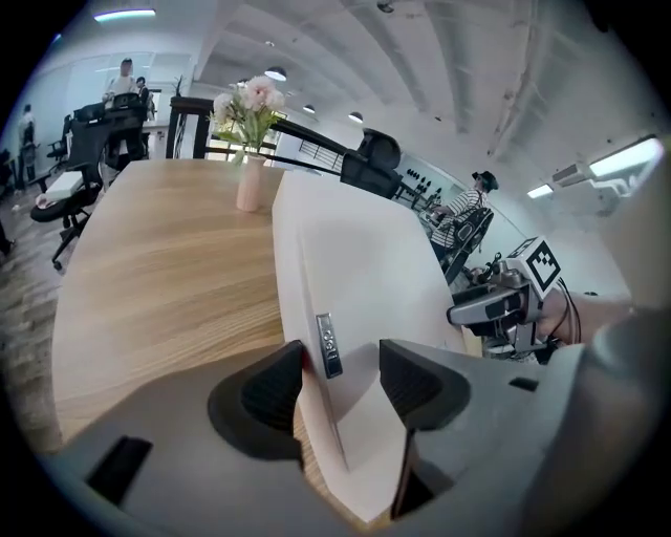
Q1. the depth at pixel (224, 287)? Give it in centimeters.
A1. 19.6 centimeters

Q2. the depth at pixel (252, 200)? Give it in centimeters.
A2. 34.3 centimeters

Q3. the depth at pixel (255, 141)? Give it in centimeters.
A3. 27.4 centimeters

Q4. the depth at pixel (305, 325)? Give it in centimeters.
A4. 9.2 centimeters

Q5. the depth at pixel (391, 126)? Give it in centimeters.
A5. 420.6 centimeters

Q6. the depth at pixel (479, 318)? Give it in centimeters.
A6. 15.0 centimeters

